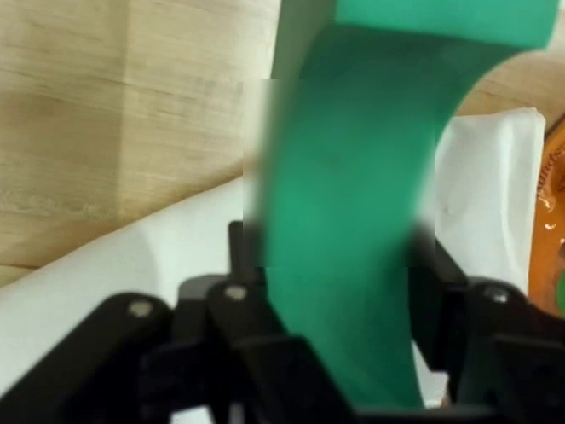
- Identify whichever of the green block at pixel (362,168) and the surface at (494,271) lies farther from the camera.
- The surface at (494,271) is the farther one.
